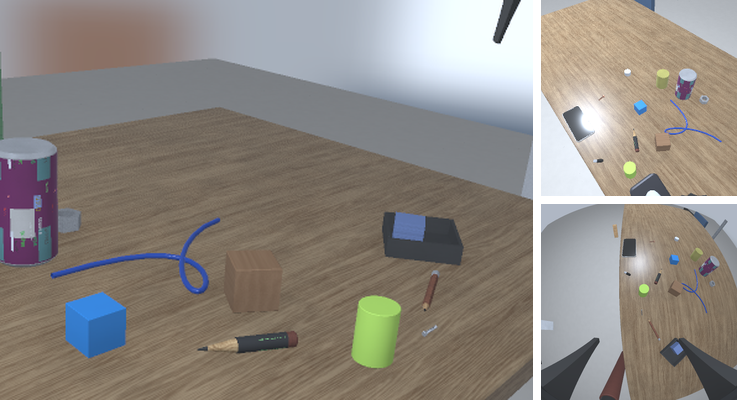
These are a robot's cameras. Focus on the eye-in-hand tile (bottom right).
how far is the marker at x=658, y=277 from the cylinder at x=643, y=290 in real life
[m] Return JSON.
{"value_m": 0.109}
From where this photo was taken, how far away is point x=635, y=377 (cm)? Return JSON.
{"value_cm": 30.3}
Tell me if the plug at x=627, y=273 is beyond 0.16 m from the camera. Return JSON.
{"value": true}
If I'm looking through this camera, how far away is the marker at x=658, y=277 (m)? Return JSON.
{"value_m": 0.397}
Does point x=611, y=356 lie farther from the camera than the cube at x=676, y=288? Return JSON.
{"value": true}
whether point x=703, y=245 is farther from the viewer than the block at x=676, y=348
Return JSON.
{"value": true}
